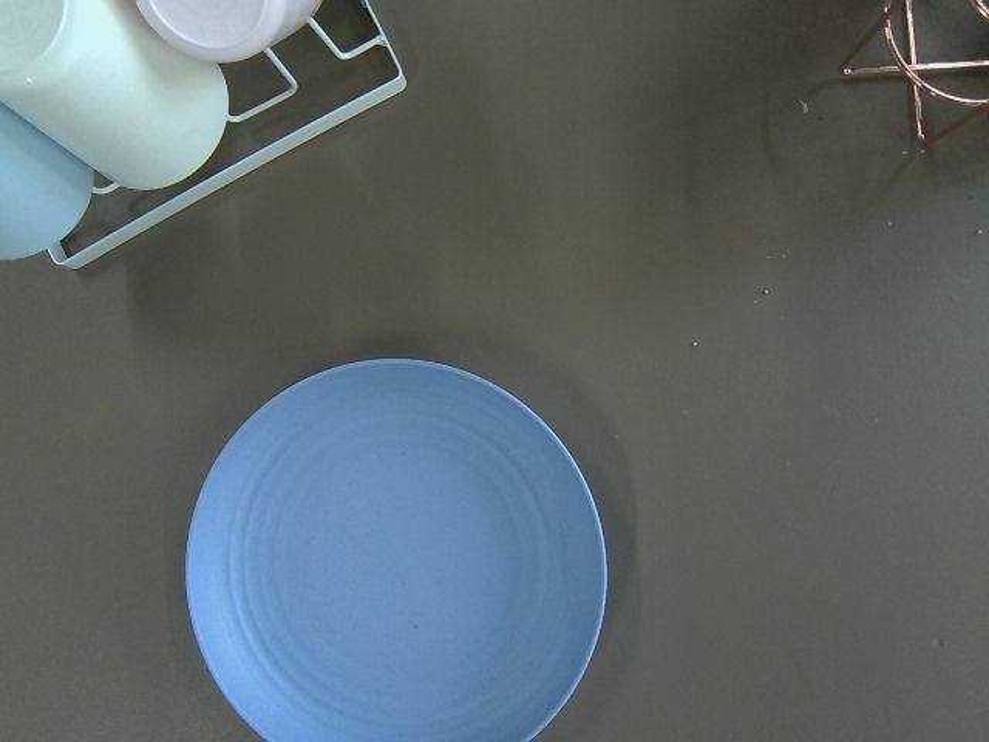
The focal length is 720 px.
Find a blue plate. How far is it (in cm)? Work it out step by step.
Position in the image: (396, 578)
Endpoints: (187, 551), (603, 551)
Apparent span = 603 - 187 = 416 px
Real span ≈ 22.3 cm
Distance from the camera = focal length * real span / apparent span = 720 * 22.3 / 416 = 38.6 cm
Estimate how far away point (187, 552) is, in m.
0.382
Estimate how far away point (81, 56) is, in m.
0.265
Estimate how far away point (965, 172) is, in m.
0.397
